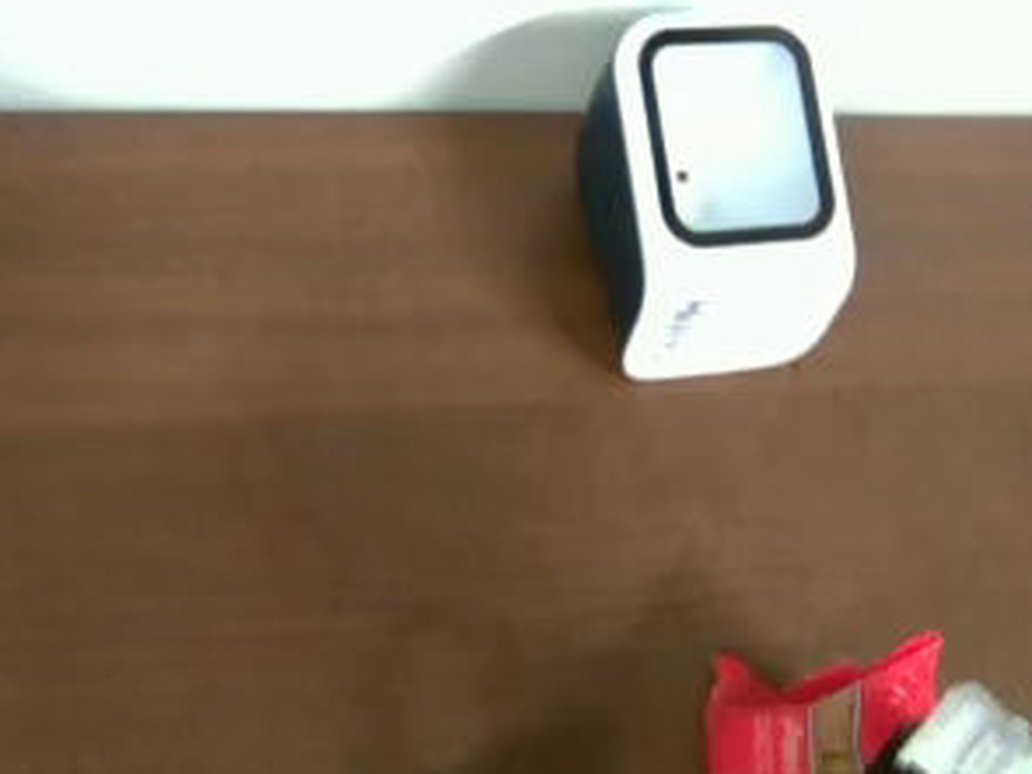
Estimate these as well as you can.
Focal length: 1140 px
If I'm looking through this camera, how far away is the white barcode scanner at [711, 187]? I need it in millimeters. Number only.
442

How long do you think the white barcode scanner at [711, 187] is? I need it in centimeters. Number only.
14.6

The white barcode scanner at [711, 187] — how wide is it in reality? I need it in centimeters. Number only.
10.3

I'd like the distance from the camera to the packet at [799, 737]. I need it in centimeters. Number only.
36.0

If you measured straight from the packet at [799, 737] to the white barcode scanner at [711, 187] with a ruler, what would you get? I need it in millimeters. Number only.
212

